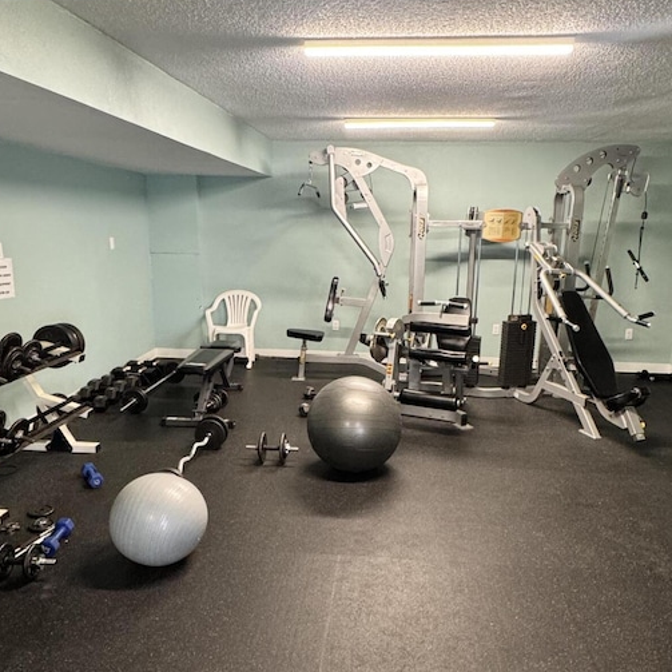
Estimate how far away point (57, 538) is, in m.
2.56
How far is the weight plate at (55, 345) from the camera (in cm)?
364.5
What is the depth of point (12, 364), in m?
3.11
